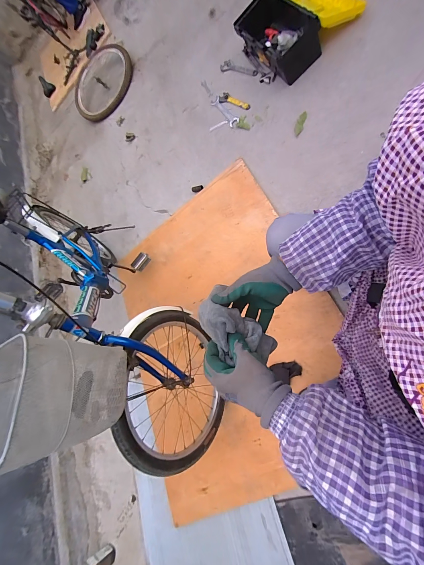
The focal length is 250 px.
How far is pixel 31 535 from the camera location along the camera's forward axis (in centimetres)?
135.0

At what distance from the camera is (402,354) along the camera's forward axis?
9.55 inches

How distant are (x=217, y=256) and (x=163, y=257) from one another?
32.8cm

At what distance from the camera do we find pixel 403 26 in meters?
0.818

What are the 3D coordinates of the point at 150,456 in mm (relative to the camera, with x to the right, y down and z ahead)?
(-155, 457, 757)

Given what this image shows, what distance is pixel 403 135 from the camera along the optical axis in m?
0.189

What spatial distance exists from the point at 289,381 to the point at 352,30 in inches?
59.65

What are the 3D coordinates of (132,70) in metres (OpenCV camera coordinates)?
(-0.599, -1.658, 1.867)

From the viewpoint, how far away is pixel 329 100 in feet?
3.245

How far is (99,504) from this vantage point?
139.7 centimetres

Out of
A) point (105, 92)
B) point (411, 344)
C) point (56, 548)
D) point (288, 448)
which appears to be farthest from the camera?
point (105, 92)

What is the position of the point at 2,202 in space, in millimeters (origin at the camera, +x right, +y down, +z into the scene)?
(-754, -306, 990)

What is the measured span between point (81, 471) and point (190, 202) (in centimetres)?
146.9

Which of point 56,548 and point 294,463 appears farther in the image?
point 56,548

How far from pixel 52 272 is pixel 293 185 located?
1880mm

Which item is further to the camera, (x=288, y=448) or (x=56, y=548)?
(x=56, y=548)

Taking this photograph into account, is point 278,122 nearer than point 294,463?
No

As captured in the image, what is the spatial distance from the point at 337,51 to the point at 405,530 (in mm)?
1533

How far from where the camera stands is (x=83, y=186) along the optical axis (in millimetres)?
1999

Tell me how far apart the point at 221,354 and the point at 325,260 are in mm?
230

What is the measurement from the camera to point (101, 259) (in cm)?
133.4

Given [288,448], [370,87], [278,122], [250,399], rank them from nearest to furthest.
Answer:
[288,448], [250,399], [370,87], [278,122]

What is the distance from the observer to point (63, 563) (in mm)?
1333
